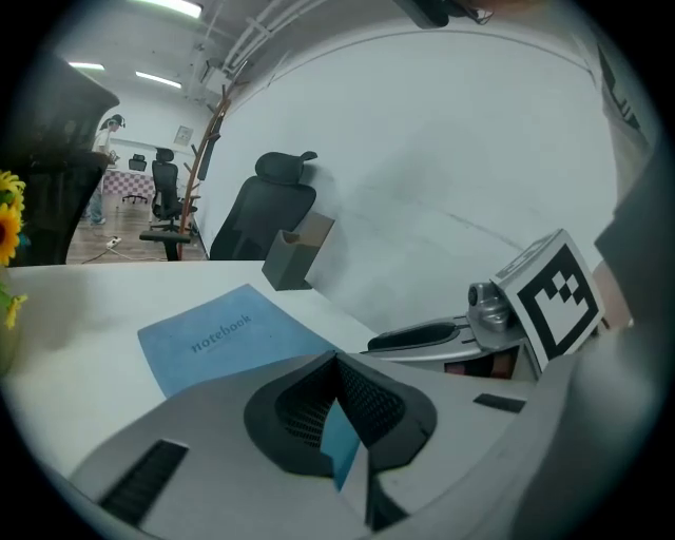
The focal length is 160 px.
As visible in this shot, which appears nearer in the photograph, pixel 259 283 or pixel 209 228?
pixel 259 283

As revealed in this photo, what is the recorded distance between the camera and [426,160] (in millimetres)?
380

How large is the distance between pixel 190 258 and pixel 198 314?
6.330 ft

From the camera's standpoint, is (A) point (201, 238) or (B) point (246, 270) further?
(A) point (201, 238)

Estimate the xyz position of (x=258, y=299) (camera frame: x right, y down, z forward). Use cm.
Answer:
(-10.6, 3.9, 19.9)

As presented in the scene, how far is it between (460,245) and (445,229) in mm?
57

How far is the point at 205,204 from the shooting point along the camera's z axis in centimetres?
180.7

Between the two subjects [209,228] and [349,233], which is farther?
[209,228]

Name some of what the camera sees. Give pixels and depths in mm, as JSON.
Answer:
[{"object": "black office chair", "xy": [264, 210], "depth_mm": 596}]

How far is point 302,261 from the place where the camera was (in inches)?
11.42

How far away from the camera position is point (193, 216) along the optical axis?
221.7 centimetres

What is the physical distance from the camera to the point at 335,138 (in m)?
0.56

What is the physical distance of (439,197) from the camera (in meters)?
0.37

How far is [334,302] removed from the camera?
0.57 metres

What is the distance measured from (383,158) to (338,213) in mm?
247

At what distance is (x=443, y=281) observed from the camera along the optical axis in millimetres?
377

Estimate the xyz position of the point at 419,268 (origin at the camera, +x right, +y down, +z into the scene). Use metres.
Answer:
(0.227, -0.004, 0.412)

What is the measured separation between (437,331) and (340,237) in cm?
46.1
